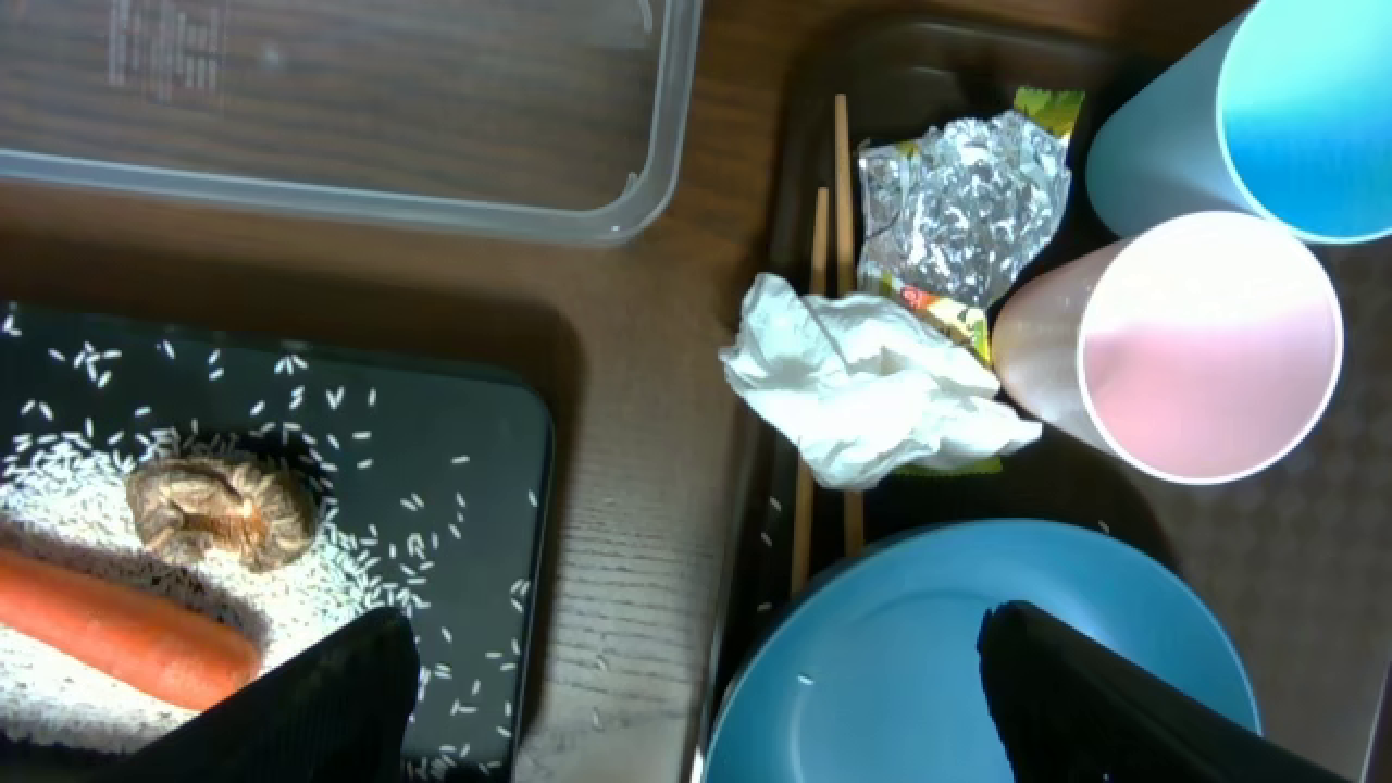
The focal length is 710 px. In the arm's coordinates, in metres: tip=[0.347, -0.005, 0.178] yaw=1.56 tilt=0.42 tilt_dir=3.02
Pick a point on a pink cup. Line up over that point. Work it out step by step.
Pink cup: at (1166, 346)
Where the gripper would land: (676, 456)
Gap right in the picture ≈ 0.170 m
Gap up in the picture ≈ 0.044 m
Picture right, in the arm's axes = (cos(yaw), sin(yaw)) = (cos(1.56), sin(1.56)) = (0.011, 1.000)
Picture up, in the arm's axes = (-sin(yaw), cos(yaw)) = (-1.000, 0.011)
Move = gap right * picture right + gap up * picture up = 0.170 * (0.011, 1.000) + 0.044 * (-1.000, 0.011) = (-0.042, 0.170) m
New position = tip + move = (0.347, -0.005) + (-0.042, 0.170) = (0.305, 0.165) m
Distance to move = sqrt((-0.042)^2 + 0.170^2) = 0.175 m
Lined up before the move (within 0.02 m)? 0.175 >= 0.02, so no
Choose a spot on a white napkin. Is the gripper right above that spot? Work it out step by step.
White napkin: at (862, 383)
Where the gripper would land: (676, 456)
Gap right in the picture ≈ 0.064 m
Gap up in the picture ≈ 0.031 m
Picture right, in the arm's axes = (cos(yaw), sin(yaw)) = (cos(1.56), sin(1.56)) = (0.011, 1.000)
Picture up, in the arm's axes = (-sin(yaw), cos(yaw)) = (-1.000, 0.011)
Move = gap right * picture right + gap up * picture up = 0.064 * (0.011, 1.000) + 0.031 * (-1.000, 0.011) = (-0.030, 0.064) m
New position = tip + move = (0.347, -0.005) + (-0.030, 0.064) = (0.317, 0.059) m
Distance to move = sqrt((-0.030)^2 + 0.064^2) = 0.071 m
Lined up (within 0.02 m)? 0.071 >= 0.02, so no
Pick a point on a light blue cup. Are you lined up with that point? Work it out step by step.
Light blue cup: at (1253, 133)
Where the gripper would land: (676, 456)
Gap right in the picture ≈ 0.206 m
Gap up in the picture ≈ 0.120 m
Picture right, in the arm's axes = (cos(yaw), sin(yaw)) = (cos(1.56), sin(1.56)) = (0.011, 1.000)
Picture up, in the arm's axes = (-sin(yaw), cos(yaw)) = (-1.000, 0.011)
Move = gap right * picture right + gap up * picture up = 0.206 * (0.011, 1.000) + 0.120 * (-1.000, 0.011) = (-0.118, 0.207) m
New position = tip + move = (0.347, -0.005) + (-0.118, 0.207) = (0.229, 0.202) m
Distance to move = sqrt((-0.118)^2 + 0.207^2) = 0.238 m
Lined up (within 0.02 m)? 0.238 >= 0.02, so no
